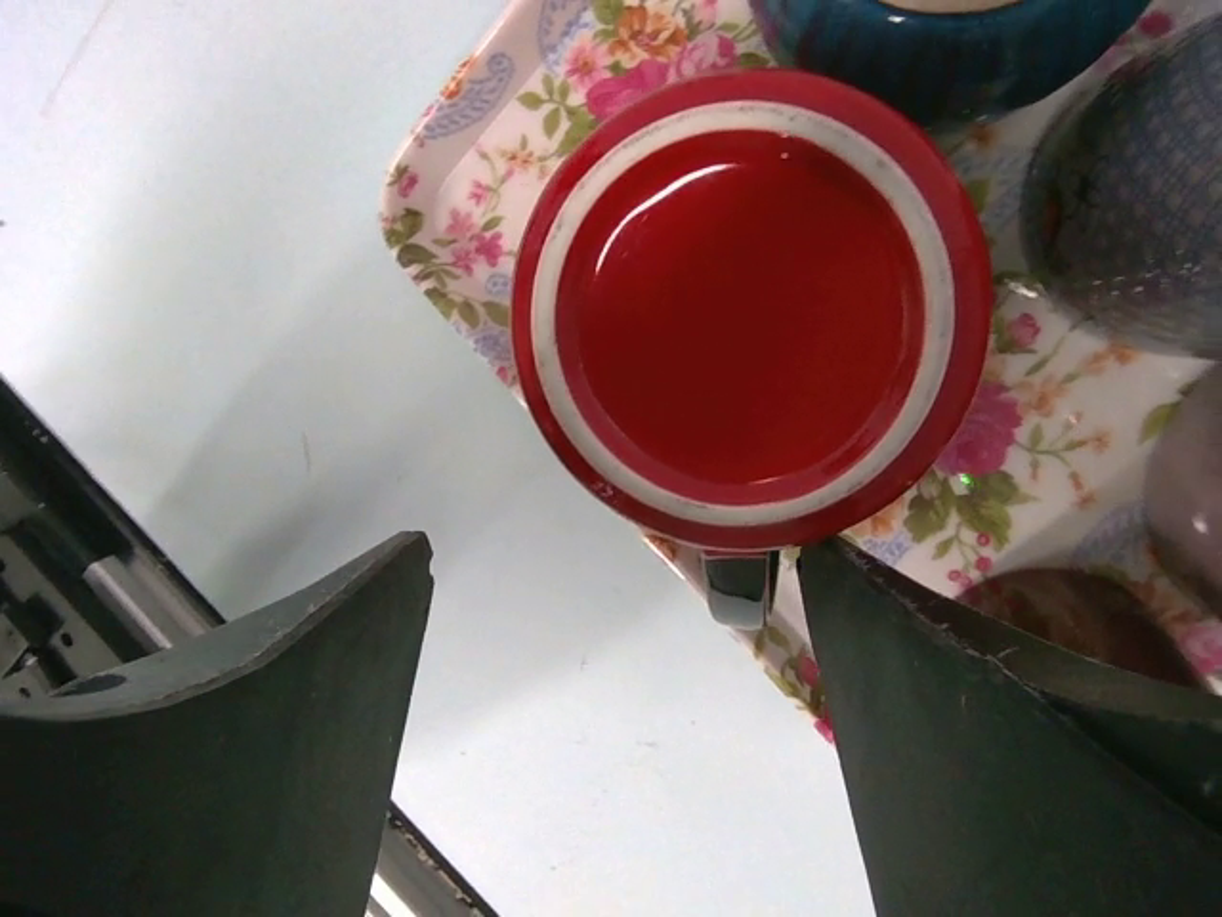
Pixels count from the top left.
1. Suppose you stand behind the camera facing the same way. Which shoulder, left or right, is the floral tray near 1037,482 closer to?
right
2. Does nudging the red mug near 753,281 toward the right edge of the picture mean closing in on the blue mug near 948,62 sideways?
yes
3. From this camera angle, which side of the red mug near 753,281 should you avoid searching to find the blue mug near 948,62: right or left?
left
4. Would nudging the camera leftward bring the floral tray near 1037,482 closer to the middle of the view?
no
